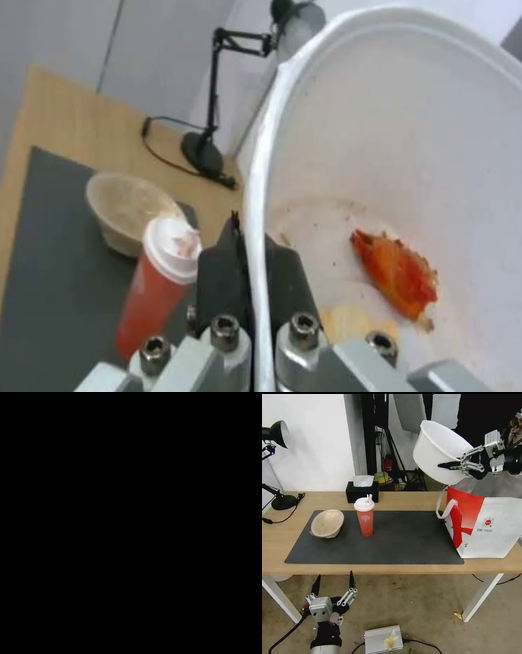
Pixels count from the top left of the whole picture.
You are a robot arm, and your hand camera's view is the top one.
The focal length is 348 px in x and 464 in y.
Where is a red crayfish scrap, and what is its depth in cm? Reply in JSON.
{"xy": [396, 269], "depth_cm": 21.0}
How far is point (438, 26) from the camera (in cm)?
17.2
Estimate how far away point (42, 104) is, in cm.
83.9
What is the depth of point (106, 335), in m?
0.57
